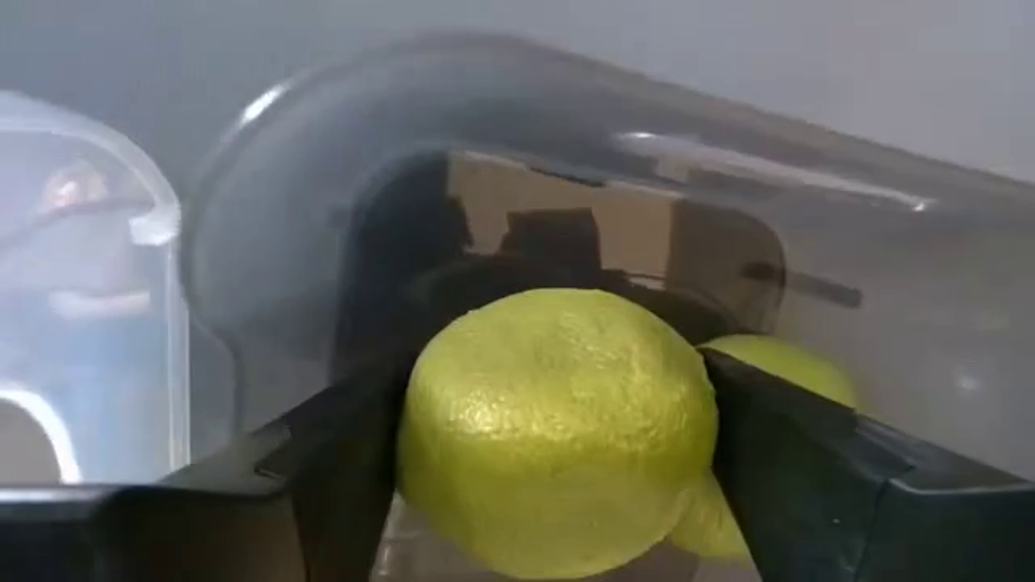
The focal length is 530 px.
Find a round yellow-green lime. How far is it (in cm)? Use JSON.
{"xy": [558, 429], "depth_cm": 7.6}
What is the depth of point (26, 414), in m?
0.113
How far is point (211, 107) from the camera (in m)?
0.108
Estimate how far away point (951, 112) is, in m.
0.157
